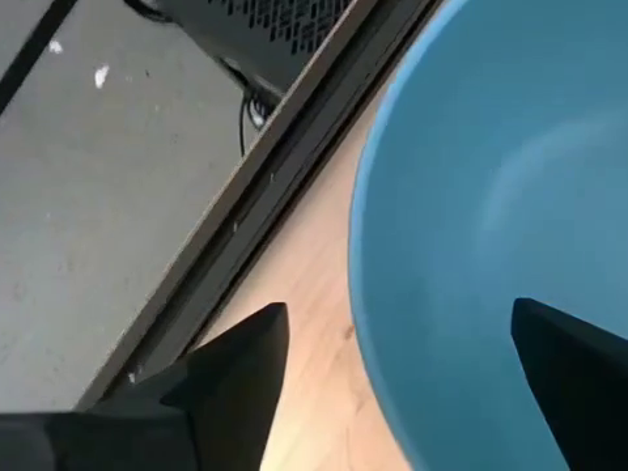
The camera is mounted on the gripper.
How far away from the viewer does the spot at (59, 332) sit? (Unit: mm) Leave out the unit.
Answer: 1152
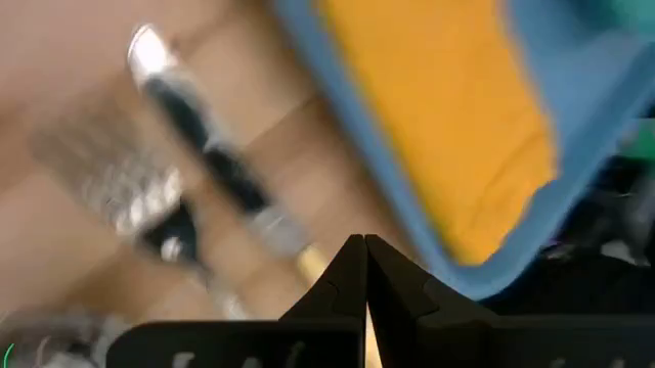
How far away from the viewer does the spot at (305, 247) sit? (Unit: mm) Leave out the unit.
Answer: 171
